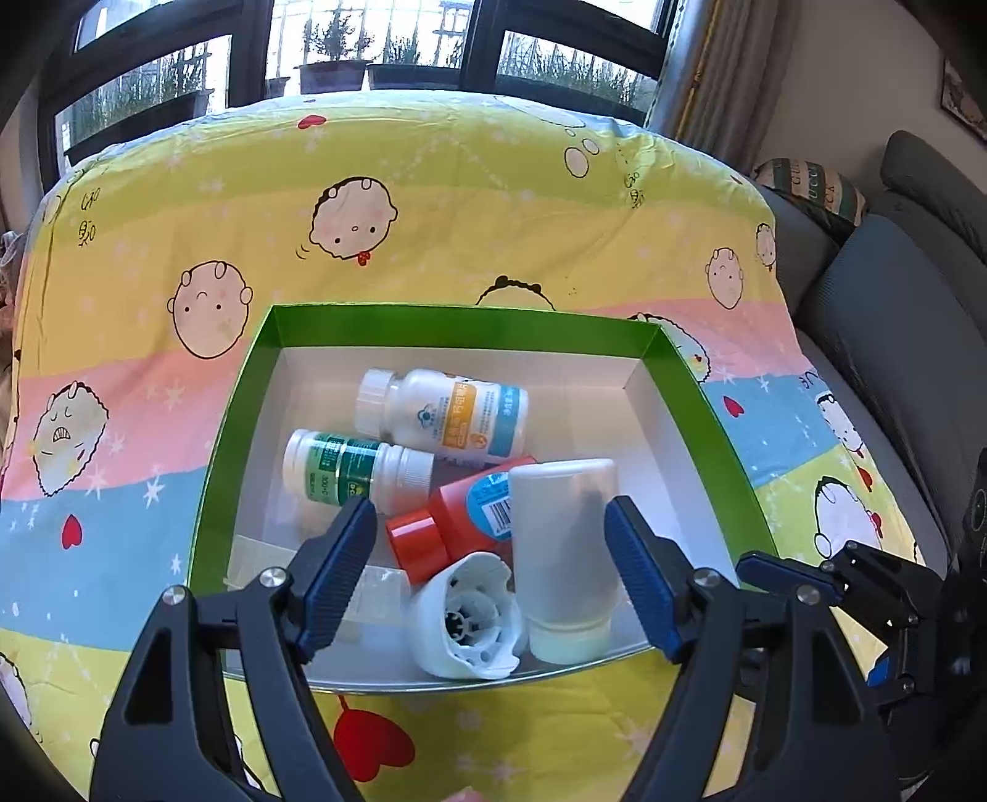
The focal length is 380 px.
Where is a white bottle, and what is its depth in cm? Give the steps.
Position in the image: (470, 421)
Opposite edges: (357, 399), (524, 432)
Size in the image = sqrt((524 - 357)^2 + (432 - 399)^2) = 170 px
True size ≈ 9.5 cm
Distance = focal length * true size / size in the image = 380 * 9.5 / 170 = 21.2 cm
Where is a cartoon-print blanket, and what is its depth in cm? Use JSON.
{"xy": [412, 221], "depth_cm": 29.3}
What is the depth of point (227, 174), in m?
0.209
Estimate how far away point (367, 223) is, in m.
0.276
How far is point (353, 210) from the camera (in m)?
0.266
